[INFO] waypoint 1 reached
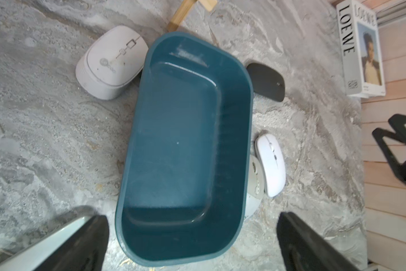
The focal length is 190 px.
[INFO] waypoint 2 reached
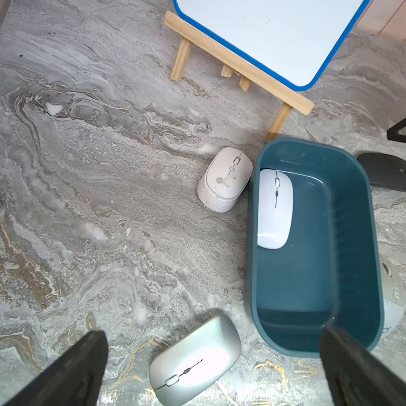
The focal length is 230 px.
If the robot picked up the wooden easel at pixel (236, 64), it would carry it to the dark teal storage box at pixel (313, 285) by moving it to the right in the frame.
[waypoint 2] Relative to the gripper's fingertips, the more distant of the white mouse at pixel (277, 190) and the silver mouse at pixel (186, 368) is the white mouse.
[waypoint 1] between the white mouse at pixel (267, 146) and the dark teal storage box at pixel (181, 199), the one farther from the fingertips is the white mouse.
